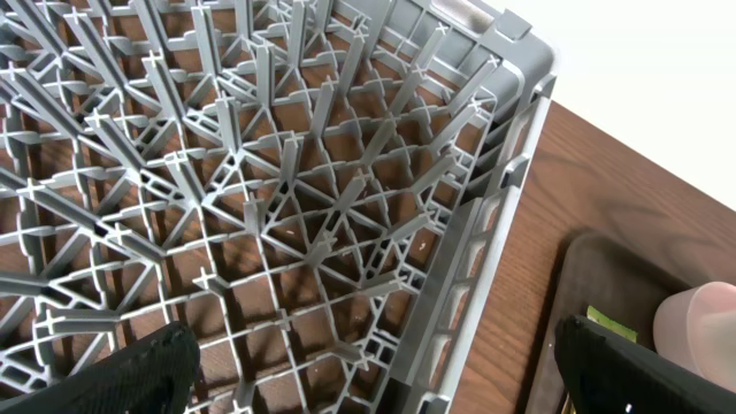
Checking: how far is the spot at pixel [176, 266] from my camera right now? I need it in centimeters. about 28.9 cm
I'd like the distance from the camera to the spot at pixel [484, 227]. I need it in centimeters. about 29.3 cm
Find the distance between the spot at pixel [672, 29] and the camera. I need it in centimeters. about 33.8 cm
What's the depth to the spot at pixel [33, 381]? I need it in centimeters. about 24.0 cm
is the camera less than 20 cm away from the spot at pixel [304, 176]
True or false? false
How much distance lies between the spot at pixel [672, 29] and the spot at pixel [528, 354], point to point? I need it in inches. about 12.9 in
